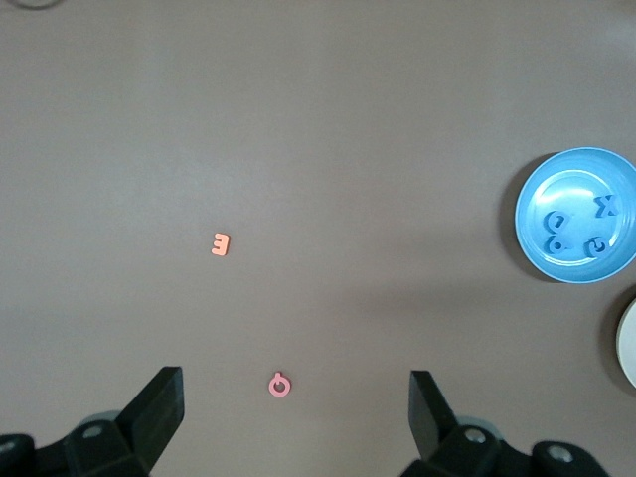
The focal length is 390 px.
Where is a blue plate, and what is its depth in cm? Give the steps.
Position in the image: (576, 188)
Opposite edges: (574, 148), (574, 283)
Apparent size = 283 - 148 = 135 px
Physical size ≈ 19.7 cm
Depth = focal length × physical size / apparent size = 390 × 19.7 / 135 = 56.9 cm
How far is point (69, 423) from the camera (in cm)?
61.0
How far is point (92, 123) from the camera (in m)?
0.571
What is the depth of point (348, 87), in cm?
56.5
